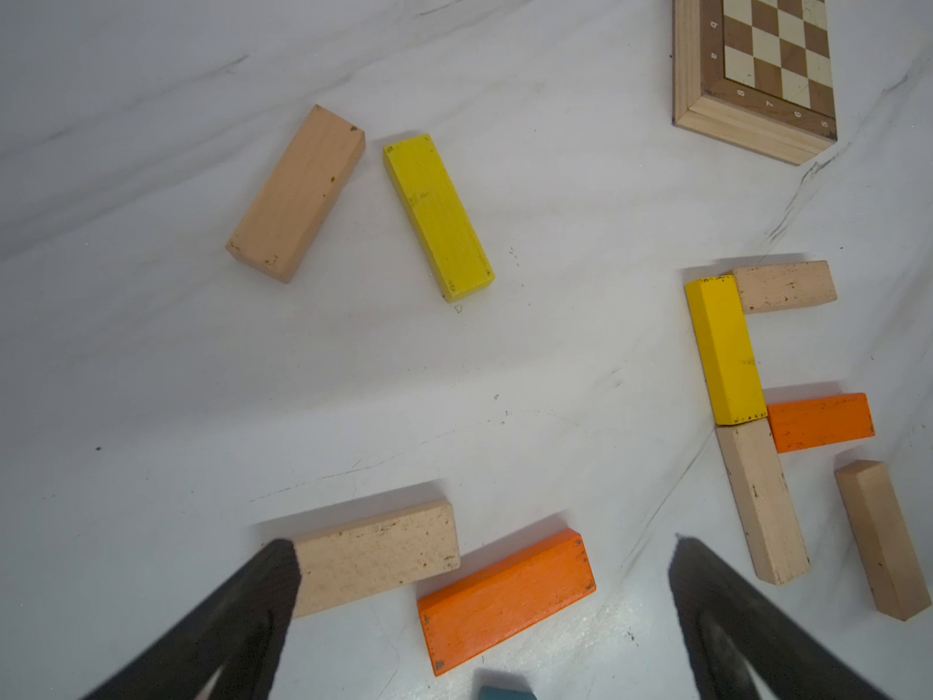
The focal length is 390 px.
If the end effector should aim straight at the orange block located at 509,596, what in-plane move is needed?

Before approaching the orange block located at 509,596, the arm must first move 1.1 centimetres to the right and 10.5 centimetres down.

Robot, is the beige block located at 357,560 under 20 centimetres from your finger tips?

yep

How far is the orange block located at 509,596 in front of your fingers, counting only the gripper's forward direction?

The gripper's remaining advance to be level with the orange block located at 509,596 is 5.7 centimetres.

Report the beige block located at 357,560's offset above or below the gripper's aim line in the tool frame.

The up/down move of the end effector in its own frame that lines it up with the beige block located at 357,560 is 7.7 centimetres down.

